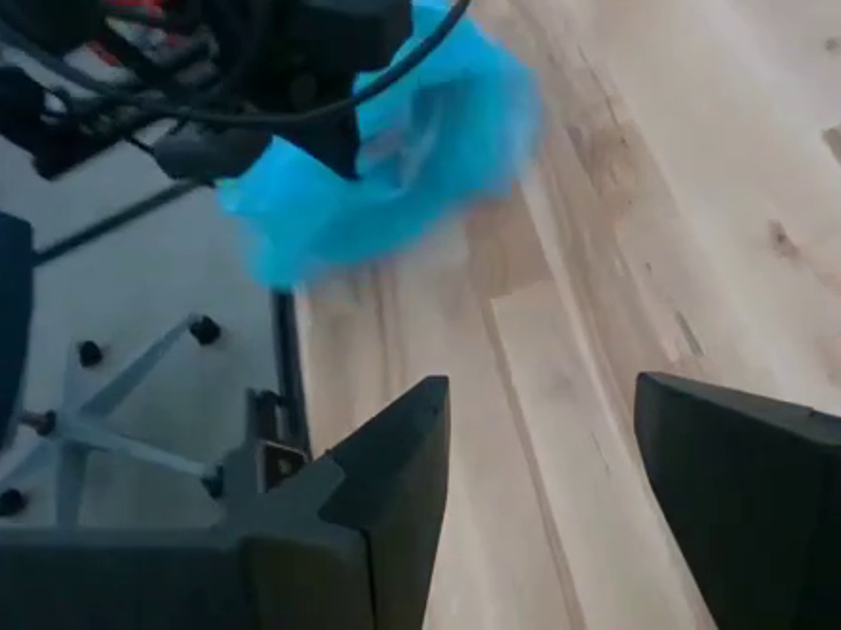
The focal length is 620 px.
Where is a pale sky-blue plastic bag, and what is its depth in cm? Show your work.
Location: (449, 124)
Opposite edges: (249, 255), (530, 77)
Size in pixels = sqrt((530 - 249)^2 + (255 - 77)^2) = 333 px
True size ≈ 25.1 cm
Depth = focal length * true size / size in pixels = 620 * 25.1 / 333 = 46.7 cm
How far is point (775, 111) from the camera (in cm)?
38.3
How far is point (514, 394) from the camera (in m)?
0.363
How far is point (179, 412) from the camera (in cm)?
145.2
